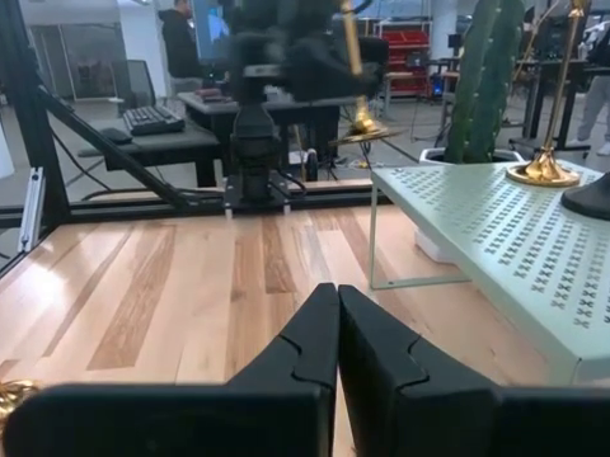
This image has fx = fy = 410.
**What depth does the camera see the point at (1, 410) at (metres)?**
0.335 m.

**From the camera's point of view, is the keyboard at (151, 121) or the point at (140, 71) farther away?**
The point at (140, 71).

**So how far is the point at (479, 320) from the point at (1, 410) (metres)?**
0.458 m.

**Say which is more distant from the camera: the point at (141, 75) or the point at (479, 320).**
The point at (141, 75).

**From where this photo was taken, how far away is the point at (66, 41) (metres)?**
3.882 m.

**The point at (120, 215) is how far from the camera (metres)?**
0.747 m.

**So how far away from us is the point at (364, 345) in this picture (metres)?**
0.074 m.

